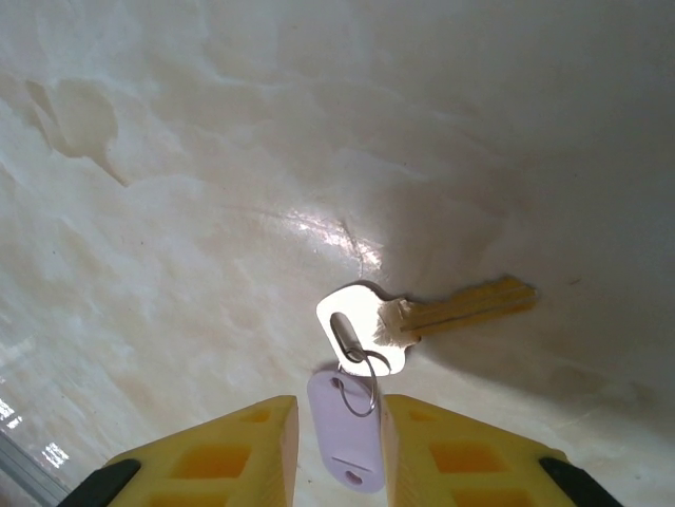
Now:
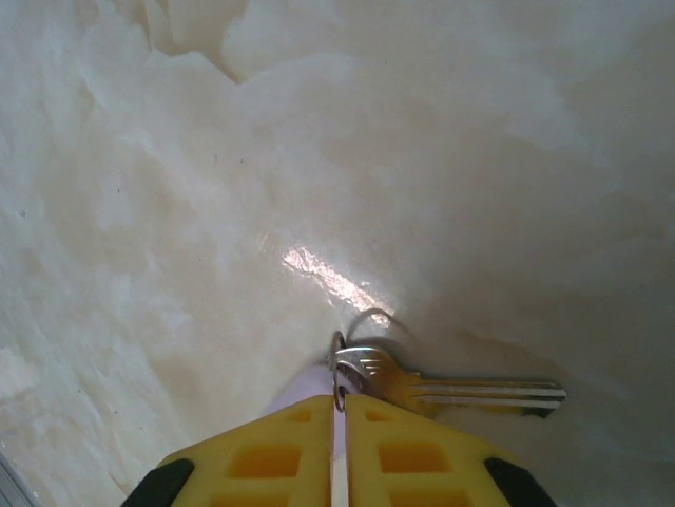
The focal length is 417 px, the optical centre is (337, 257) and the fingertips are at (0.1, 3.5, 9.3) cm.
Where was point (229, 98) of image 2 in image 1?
[121, 196]
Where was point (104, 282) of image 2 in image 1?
[61, 319]
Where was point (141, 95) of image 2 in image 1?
[52, 183]
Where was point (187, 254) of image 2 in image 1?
[118, 304]
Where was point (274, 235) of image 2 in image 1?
[178, 297]
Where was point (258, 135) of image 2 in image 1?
[150, 226]
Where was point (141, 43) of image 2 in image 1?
[42, 143]
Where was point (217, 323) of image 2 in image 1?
[153, 353]
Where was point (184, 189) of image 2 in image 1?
[104, 257]
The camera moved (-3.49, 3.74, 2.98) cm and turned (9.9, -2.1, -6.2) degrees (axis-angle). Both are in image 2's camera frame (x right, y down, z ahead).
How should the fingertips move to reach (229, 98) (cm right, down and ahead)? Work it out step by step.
Same point in image 1: (121, 196)
Lens distortion: small
With the camera's turn undone = (121, 196) rotated by (-9.9, 2.1, 6.2) degrees = (147, 247)
Parallax in y = 247 - 98 = 149 px
Pixels from centre = 247 - 257 = -10 px
Depth = (focal length * move down - pixels from centre * move ahead) / parallax = (417 * 3.74 - (-10) * 2.98) / 149 = (1559.58 - (-29.8)) / 149 = 1589.38 / 149 = 10.7 cm
Right of the camera = (x - centre x) * depth / focal length = (229 - 337) * 10.7 / 417 = -2.8 cm
Down from the camera = (y - centre y) * depth / focal length = (98 - 257) * 10.7 / 417 = -4.1 cm
Offset = (right, down, depth) - fingertips = (-2.8, -4.1, 10.7) - (0.1, 3.5, 9.3) = (-2.9, -7.6, 1.4) cm
Between the fingers? no
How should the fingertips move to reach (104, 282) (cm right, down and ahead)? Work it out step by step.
Same point in image 1: (61, 319)
Lens distortion: small
With the camera's turn undone = (61, 319) rotated by (-9.9, 2.1, 6.2) degrees = (64, 362)
Parallax in y = 362 - 282 = 80 px
Pixels from centre = 362 - 257 = 105 px
Depth = (focal length * move down - pixels from centre * move ahead) / parallax = (417 * 3.74 - 105 * 2.98) / 80 = (1559.58 - 312.9) / 80 = 1246.68 / 80 = 15.6 cm
Right of the camera = (x - centre x) * depth / focal length = (104 - 337) * 15.6 / 417 = -8.7 cm
Down from the camera = (y - centre y) * depth / focal length = (282 - 257) * 15.6 / 417 = 0.9 cm
Offset = (right, down, depth) - fingertips = (-8.7, 0.9, 15.6) - (0.1, 3.5, 9.3) = (-8.8, -2.6, 6.3) cm
Between the fingers? no
